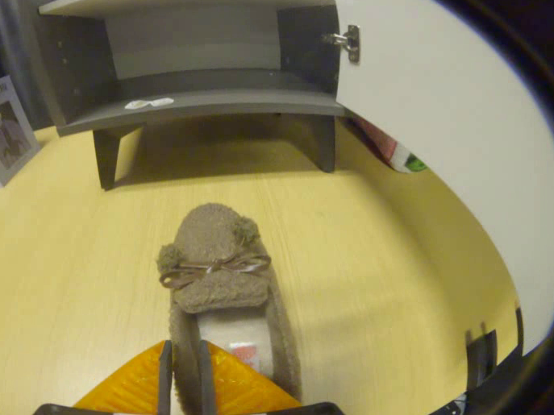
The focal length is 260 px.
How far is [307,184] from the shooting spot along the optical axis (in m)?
0.395

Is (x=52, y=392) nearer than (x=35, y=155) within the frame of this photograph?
Yes

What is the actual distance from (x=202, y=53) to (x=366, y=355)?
616 millimetres

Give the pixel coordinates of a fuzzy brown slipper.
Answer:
(222, 280)

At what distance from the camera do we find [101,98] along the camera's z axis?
0.307 metres

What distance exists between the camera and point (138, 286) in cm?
23.6

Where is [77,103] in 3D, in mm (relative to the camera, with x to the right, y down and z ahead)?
(-236, -169, 245)

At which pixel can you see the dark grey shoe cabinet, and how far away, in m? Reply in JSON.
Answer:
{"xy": [193, 102], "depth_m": 0.275}

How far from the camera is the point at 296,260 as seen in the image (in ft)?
0.946

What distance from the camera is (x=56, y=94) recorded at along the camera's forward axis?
0.199 m

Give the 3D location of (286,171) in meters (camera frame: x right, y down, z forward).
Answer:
(0.017, -0.065, 0.413)

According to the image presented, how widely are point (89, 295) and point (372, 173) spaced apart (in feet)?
1.549

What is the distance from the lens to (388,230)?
349 millimetres

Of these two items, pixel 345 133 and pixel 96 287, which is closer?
pixel 96 287

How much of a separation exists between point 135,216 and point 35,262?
6.22 inches

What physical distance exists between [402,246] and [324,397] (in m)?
0.234

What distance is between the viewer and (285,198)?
364 millimetres

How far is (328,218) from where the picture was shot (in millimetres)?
346

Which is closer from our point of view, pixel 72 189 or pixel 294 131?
pixel 72 189
